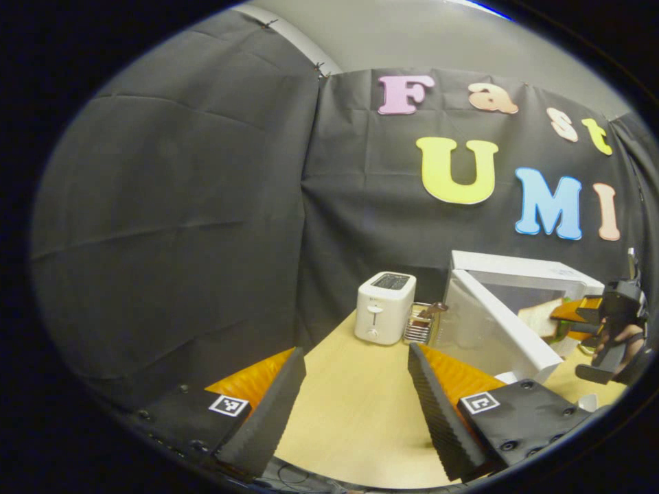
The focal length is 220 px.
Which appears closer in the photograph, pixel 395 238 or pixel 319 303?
pixel 395 238

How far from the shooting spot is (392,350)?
0.498 meters

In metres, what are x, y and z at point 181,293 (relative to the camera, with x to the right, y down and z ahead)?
(-0.440, 0.148, 0.525)

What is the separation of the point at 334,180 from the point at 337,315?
0.718 metres

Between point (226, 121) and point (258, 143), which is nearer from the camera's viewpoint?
point (226, 121)

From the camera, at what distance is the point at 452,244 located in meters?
0.765

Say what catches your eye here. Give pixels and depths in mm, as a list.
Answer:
- door (497,329): 185 mm

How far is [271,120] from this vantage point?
72.8 cm

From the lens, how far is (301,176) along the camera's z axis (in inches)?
37.95

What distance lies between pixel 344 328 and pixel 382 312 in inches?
6.69

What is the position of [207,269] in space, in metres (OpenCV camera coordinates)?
(-0.380, 0.075, 0.603)

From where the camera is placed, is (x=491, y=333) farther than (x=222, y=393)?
Yes

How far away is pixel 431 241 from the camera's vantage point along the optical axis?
795 millimetres

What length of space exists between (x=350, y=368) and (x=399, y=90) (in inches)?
52.53

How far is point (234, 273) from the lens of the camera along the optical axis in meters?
0.688

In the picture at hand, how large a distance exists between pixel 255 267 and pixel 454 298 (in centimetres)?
64.9

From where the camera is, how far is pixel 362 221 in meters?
0.888

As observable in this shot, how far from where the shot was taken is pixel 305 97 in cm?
85.4
